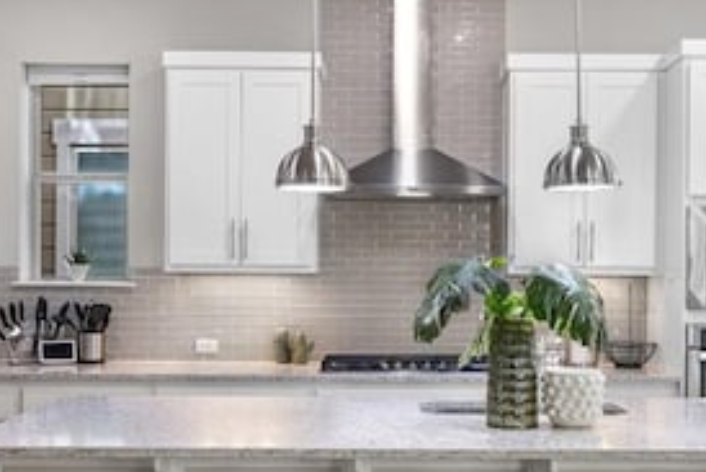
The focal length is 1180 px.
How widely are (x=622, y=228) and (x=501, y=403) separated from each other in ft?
7.89

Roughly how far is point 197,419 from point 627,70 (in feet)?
9.91

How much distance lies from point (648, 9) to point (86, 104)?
9.67ft

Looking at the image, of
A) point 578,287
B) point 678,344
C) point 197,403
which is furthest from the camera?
point 678,344

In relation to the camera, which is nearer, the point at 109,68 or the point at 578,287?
the point at 578,287

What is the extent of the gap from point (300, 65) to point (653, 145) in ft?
5.71

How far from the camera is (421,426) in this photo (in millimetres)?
3485

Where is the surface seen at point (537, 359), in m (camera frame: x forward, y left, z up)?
(3.50, -0.55, -0.37)

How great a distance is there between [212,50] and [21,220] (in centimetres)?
131

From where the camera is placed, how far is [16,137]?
6.11 meters

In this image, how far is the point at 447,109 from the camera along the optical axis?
6.04 metres

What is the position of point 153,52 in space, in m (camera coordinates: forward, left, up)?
(6.10, 1.01, 0.93)

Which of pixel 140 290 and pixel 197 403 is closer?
pixel 197 403

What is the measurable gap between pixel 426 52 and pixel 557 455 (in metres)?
3.23

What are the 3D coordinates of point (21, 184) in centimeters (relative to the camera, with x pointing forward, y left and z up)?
(614, 169, 26)

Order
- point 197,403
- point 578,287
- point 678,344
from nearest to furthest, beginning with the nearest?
point 578,287 < point 197,403 < point 678,344

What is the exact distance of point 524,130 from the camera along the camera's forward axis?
5.67m

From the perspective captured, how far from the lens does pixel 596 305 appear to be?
11.0ft

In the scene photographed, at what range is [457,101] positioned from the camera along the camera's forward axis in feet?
19.8

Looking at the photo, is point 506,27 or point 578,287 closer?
point 578,287

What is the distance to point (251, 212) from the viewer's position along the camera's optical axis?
18.9 feet

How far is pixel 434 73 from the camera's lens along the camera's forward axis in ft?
19.8

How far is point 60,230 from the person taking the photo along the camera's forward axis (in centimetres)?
630
